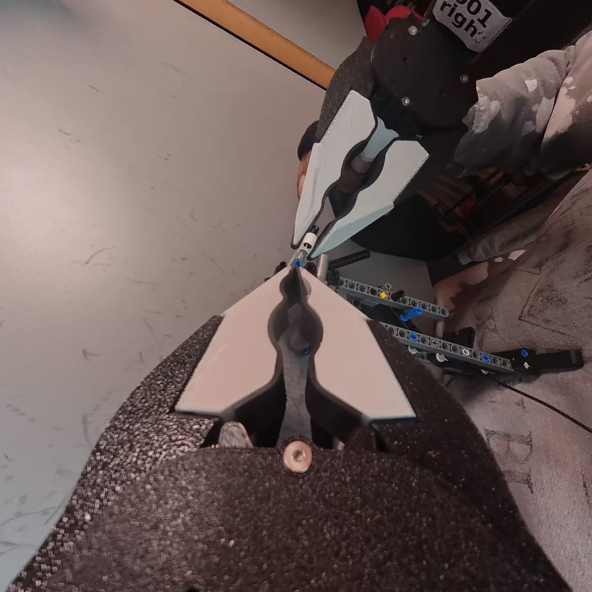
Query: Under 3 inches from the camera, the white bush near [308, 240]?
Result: no
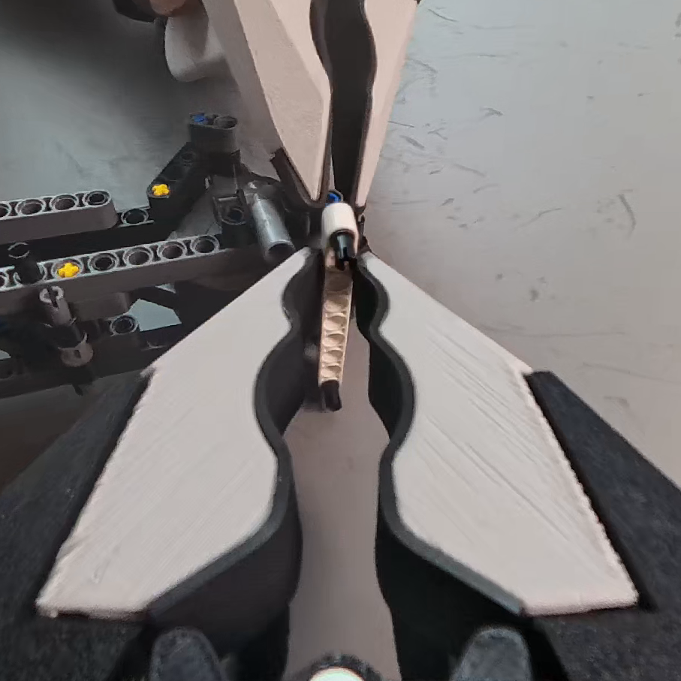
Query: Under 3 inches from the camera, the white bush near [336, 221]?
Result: no
